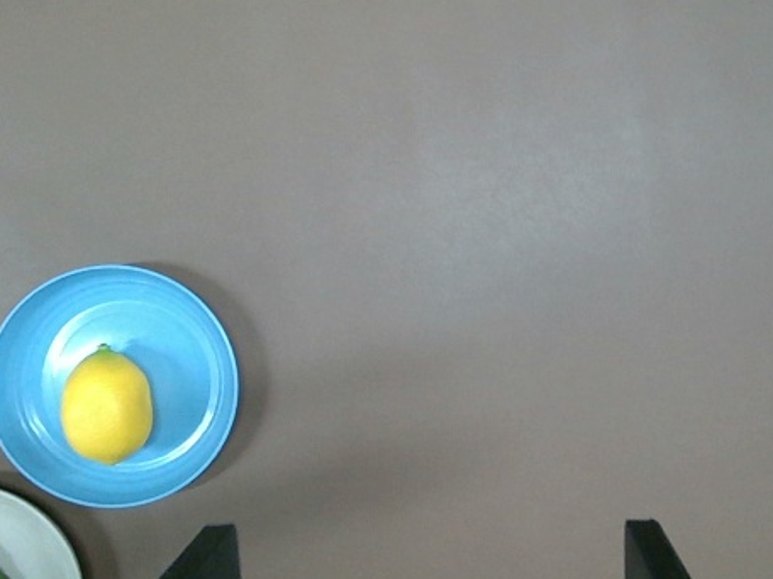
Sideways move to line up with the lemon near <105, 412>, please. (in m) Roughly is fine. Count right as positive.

-0.26

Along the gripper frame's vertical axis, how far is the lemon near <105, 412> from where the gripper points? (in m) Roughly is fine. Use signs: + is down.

0.07

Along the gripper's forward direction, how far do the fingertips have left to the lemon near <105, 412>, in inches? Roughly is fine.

13

